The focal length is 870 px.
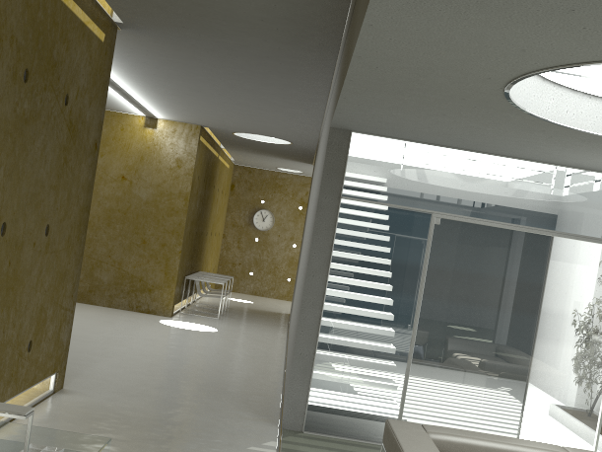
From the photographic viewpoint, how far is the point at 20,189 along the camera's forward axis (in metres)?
5.91

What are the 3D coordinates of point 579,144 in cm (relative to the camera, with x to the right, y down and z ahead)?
(204, -59, 643)

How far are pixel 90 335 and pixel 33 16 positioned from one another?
6471mm

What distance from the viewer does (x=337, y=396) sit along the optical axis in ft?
25.3

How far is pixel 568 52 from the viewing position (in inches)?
154

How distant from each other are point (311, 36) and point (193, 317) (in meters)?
9.18

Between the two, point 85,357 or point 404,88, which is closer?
point 404,88

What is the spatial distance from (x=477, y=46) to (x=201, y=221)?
44.3 feet

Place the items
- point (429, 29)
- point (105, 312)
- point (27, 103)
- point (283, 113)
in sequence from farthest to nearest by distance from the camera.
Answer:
1. point (105, 312)
2. point (283, 113)
3. point (27, 103)
4. point (429, 29)

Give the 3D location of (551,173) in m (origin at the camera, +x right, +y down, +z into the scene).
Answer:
(2.21, -0.46, 7.74)

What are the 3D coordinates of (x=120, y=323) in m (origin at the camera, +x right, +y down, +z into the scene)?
(-2.71, 1.46, 13.08)

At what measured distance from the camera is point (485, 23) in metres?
3.65

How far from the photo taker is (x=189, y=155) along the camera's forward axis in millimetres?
14873

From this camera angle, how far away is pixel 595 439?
767 cm

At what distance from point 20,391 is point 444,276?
366cm

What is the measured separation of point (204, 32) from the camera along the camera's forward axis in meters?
7.56

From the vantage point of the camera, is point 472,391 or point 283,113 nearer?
point 472,391

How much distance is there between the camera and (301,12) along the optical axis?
6370mm

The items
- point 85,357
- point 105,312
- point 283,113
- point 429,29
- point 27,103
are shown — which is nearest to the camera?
point 429,29

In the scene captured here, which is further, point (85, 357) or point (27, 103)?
point (85, 357)

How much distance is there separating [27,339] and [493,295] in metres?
3.93

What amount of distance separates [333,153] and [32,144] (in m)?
2.73

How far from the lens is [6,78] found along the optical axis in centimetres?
535
